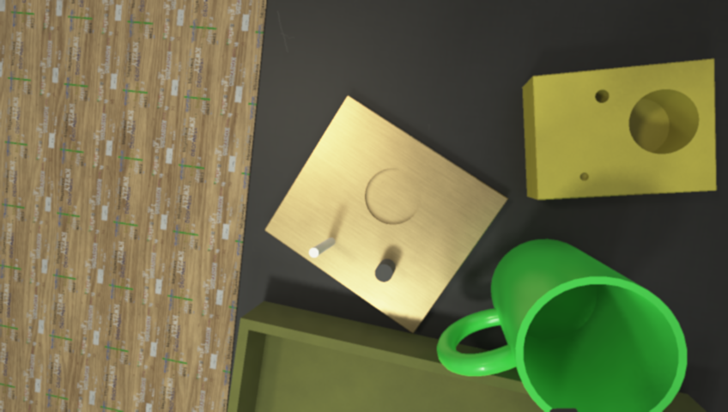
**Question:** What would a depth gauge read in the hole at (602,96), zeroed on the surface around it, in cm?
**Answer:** 1.3 centimeters

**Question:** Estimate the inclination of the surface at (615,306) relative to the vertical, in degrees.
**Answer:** 0 degrees

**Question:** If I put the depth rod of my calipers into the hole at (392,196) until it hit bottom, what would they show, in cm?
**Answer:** 0.3 centimeters

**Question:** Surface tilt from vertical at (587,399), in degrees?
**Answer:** 0 degrees

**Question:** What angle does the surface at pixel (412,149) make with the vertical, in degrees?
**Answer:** 90 degrees

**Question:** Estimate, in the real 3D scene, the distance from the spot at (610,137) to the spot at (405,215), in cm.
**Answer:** 12.5 centimeters

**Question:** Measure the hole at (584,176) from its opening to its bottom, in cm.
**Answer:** 0.4 centimeters

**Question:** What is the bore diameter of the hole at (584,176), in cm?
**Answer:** 0.5 centimeters

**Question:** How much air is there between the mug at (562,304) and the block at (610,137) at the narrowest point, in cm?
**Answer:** 2.8 centimeters

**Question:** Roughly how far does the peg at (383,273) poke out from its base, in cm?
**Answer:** 1.8 centimeters

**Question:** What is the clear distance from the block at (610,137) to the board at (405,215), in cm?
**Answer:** 1.3 centimeters

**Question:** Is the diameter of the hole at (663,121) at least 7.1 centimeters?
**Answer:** no

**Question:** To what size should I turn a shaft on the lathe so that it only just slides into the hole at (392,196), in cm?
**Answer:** 3.6 centimeters

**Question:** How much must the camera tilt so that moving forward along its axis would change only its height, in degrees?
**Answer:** 11 degrees

